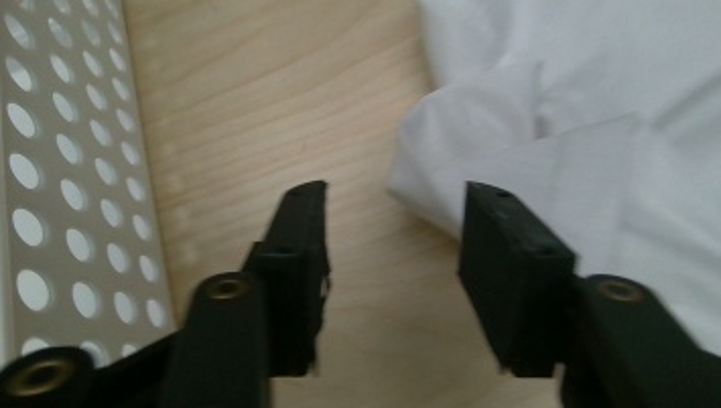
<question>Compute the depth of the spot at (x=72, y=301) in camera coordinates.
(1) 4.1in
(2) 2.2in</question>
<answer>(1) 4.1in</answer>
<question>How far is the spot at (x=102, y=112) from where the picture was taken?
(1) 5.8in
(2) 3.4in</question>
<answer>(1) 5.8in</answer>
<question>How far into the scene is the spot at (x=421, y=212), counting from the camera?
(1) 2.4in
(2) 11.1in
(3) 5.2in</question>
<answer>(3) 5.2in</answer>
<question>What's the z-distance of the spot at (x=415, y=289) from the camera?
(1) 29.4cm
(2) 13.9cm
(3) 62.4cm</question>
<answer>(2) 13.9cm</answer>
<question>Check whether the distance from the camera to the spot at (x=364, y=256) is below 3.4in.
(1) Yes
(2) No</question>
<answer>(2) No</answer>
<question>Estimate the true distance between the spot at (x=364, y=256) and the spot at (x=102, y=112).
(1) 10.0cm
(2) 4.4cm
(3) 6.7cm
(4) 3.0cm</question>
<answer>(1) 10.0cm</answer>
